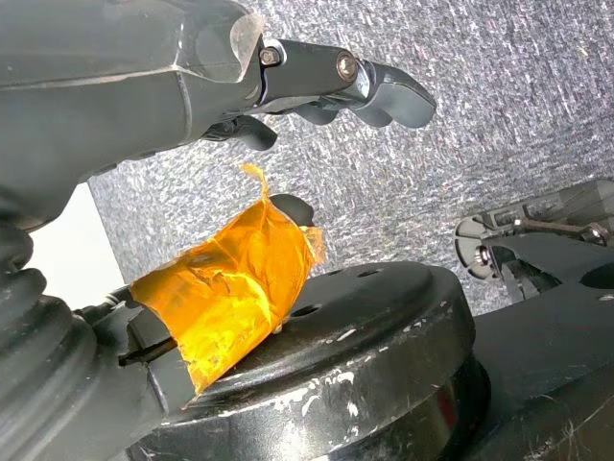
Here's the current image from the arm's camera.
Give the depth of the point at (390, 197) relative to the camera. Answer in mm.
583 millimeters or so.
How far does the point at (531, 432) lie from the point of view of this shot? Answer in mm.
88 millimeters.
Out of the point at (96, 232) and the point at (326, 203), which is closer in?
Looks like the point at (326, 203).
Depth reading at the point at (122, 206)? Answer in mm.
About 951 millimeters.
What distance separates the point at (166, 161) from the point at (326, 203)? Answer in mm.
Looks like 363 millimeters.
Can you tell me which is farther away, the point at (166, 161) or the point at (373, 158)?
The point at (166, 161).
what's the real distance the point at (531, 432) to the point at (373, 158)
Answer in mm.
Estimated: 516 millimeters.
